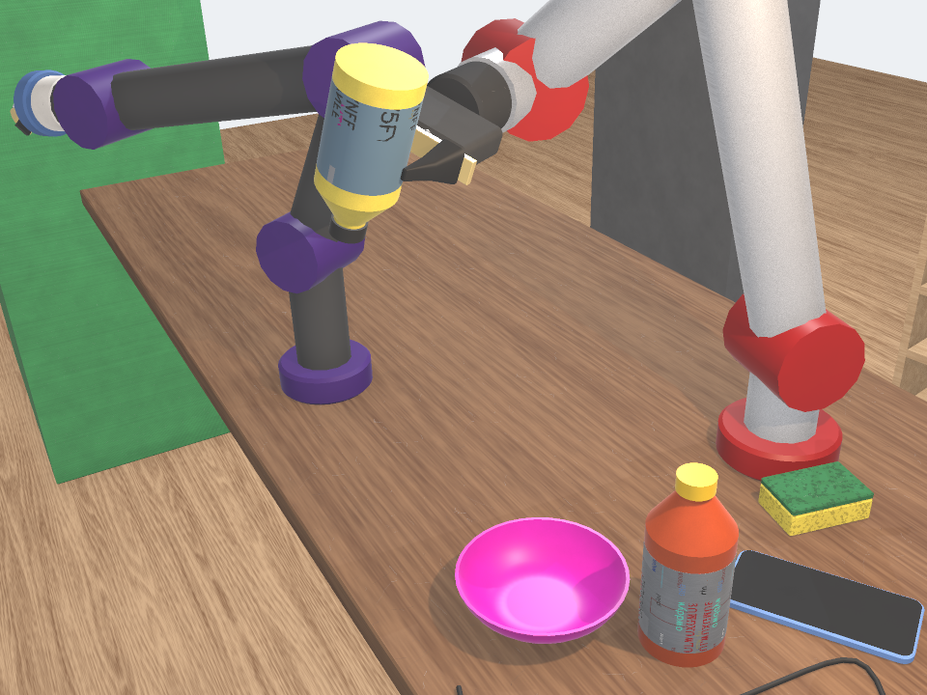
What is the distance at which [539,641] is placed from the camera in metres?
0.753

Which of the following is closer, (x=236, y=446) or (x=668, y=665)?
(x=668, y=665)

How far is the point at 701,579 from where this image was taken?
2.355ft

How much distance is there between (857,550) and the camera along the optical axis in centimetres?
87.4

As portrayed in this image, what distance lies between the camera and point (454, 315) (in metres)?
1.318

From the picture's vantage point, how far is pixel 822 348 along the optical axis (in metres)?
0.898

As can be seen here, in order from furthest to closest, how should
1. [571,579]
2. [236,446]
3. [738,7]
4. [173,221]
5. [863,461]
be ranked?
[236,446]
[173,221]
[863,461]
[571,579]
[738,7]

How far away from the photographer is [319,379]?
1.106m

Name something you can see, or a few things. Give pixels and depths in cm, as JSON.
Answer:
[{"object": "phone", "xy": [828, 606], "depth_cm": 80.2}]

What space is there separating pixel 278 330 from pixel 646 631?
699 mm

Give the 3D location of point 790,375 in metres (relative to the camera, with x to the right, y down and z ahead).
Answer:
(0.303, 0.025, 0.902)

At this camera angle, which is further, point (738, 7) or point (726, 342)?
point (726, 342)

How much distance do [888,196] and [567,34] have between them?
3440mm

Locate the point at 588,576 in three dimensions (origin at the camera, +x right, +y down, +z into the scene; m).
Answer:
(0.108, 0.198, 0.841)

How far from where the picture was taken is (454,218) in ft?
5.377

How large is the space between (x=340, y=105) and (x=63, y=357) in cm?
172.1

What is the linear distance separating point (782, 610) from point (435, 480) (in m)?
0.356

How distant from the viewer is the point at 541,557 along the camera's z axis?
2.835ft
